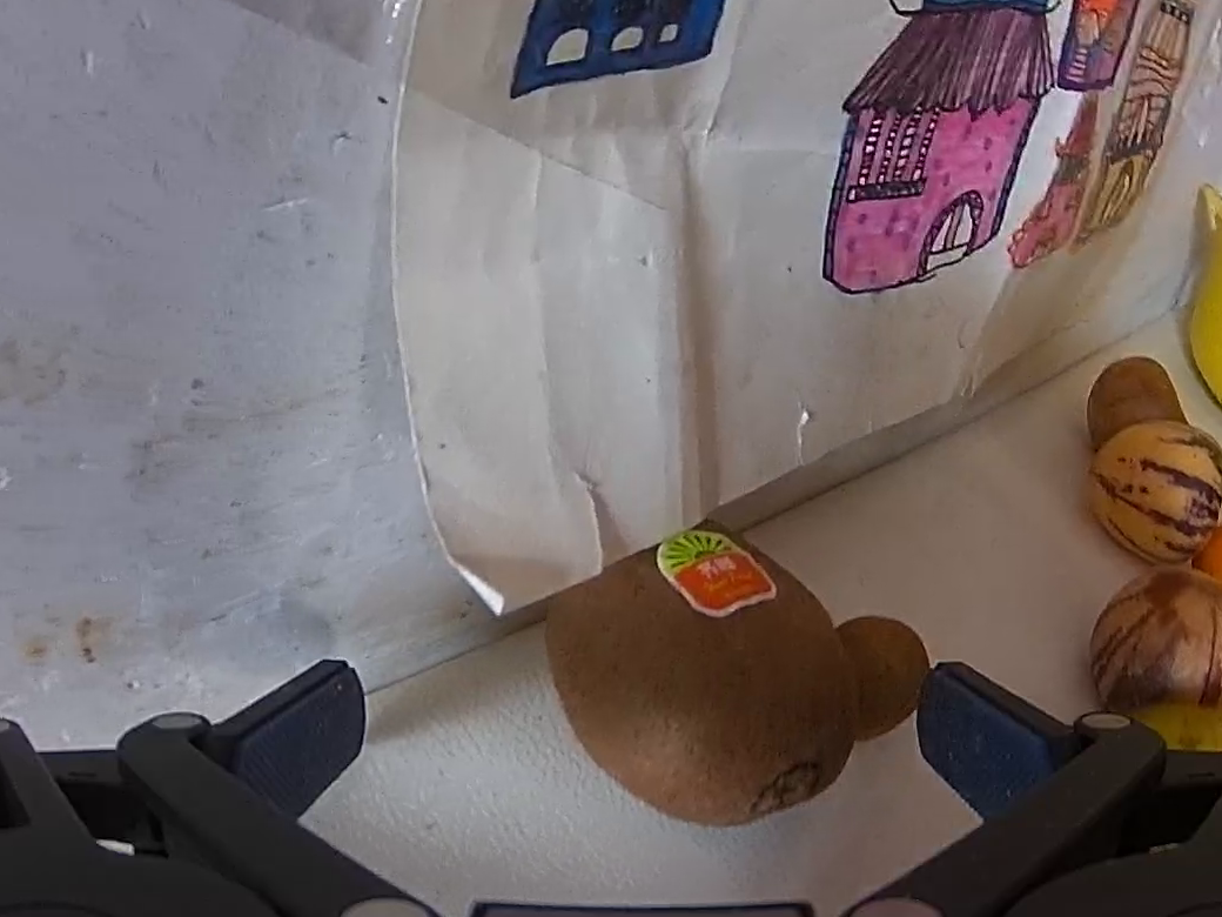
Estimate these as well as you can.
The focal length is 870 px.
<question>What does the sticker at [717, 574] measure across? Tell me briefly.</question>
<answer>0.7 inches</answer>
<question>What's the camera depth reading for the sticker at [717, 574]? Tell me briefly.</question>
<answer>Somewhere near 5.9 inches.</answer>
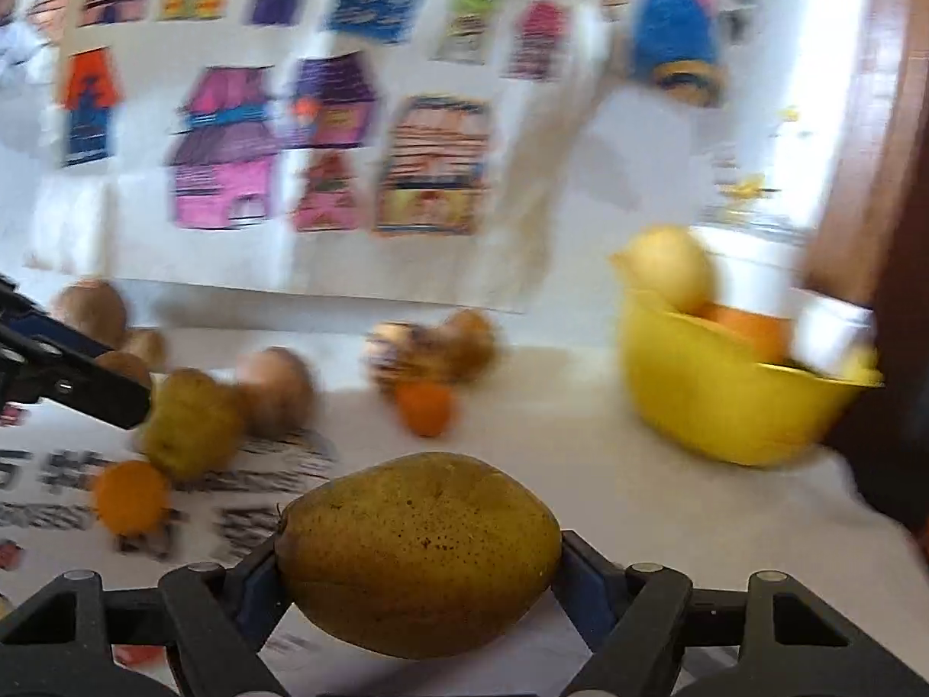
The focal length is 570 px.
<question>What does the speckled yellow-green pear at [420, 553] measure across? Tell me briefly.</question>
<answer>2.3 inches</answer>
<question>What's the camera depth reading for the bowl at [725, 404]? Tell me briefly.</question>
<answer>Somewhere near 12.5 inches.</answer>
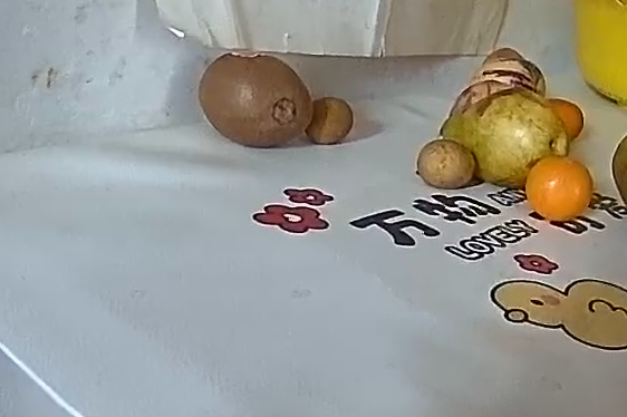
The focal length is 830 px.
<question>What does the kiwi at [254, 98] measure across? Tell me briefly.</question>
<answer>2.4 inches</answer>
<question>What's the camera depth reading for the orange at [559, 187]? Tell me briefly.</question>
<answer>Somewhere near 15.2 inches.</answer>
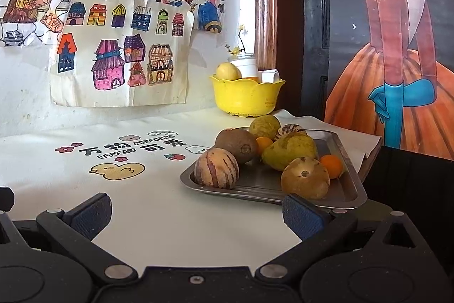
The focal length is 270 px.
<question>What's the camera depth reading for the yellow-green pear at [290, 150]? Tell me briefly.</question>
<answer>Somewhere near 12.2 inches.</answer>
